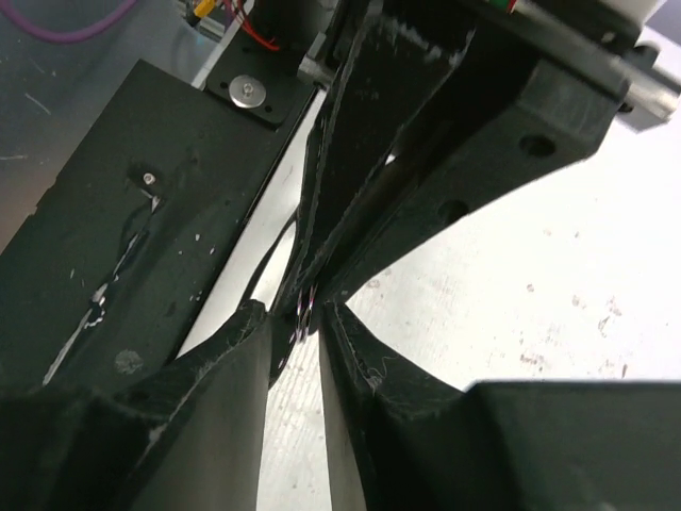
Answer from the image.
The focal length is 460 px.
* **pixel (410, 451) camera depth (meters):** 0.048
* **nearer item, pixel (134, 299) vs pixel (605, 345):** pixel (134, 299)
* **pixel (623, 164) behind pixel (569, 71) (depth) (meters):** 0.385
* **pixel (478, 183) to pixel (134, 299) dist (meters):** 0.267
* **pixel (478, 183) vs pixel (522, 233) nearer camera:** pixel (478, 183)
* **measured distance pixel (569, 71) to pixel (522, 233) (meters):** 0.347
